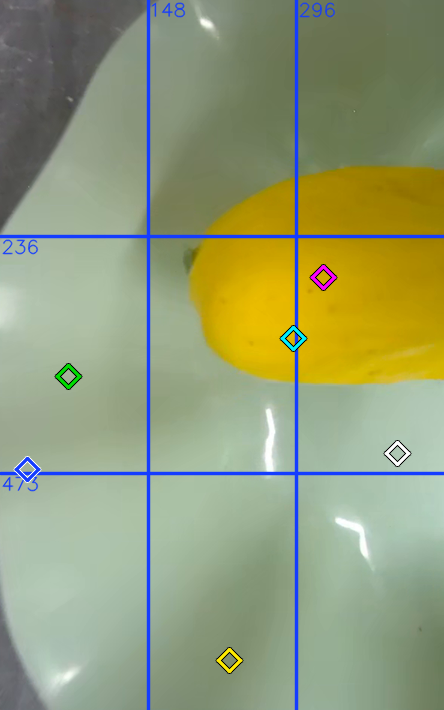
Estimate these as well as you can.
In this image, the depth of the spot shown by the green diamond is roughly 0.117m.
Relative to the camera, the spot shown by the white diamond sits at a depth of 0.164m.
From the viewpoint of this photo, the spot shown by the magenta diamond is 0.085m away.
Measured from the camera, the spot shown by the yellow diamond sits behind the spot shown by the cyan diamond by 0.040m.
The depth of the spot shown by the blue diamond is 0.113m.
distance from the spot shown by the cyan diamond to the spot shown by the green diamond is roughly 0.052m
